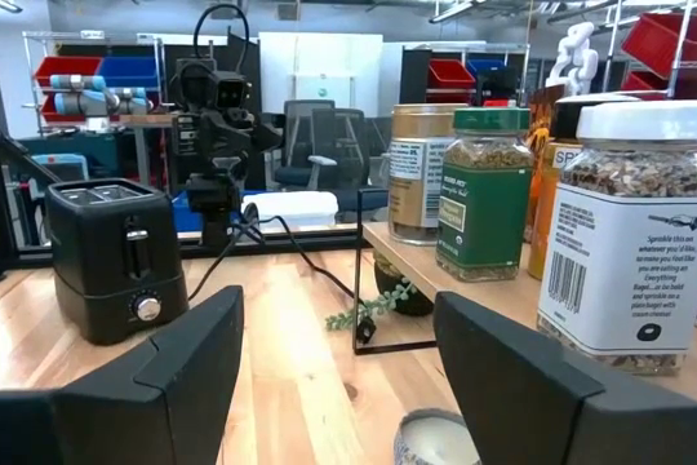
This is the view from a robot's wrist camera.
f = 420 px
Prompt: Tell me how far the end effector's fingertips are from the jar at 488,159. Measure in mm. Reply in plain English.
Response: Roughly 180 millimeters.

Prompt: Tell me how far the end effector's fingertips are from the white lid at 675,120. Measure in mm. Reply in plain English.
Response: Roughly 134 millimeters.

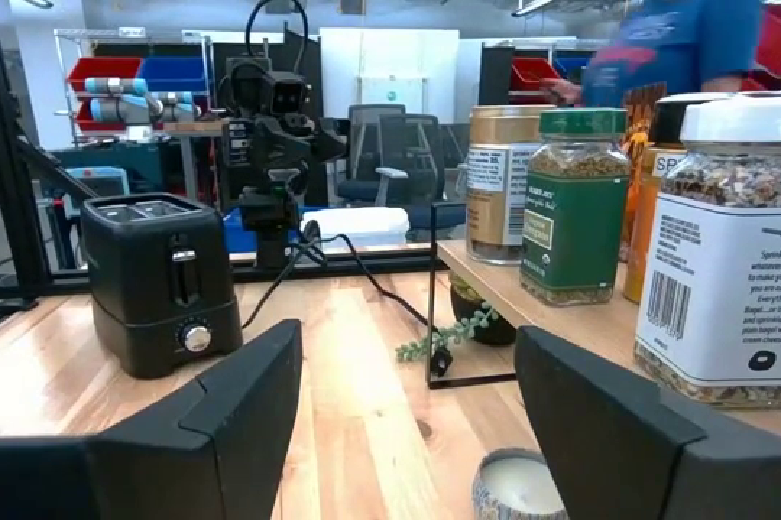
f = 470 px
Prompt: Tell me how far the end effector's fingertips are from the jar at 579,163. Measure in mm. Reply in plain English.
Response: Roughly 180 millimeters.

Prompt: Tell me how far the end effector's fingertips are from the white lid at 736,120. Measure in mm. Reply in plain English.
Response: Roughly 129 millimeters.

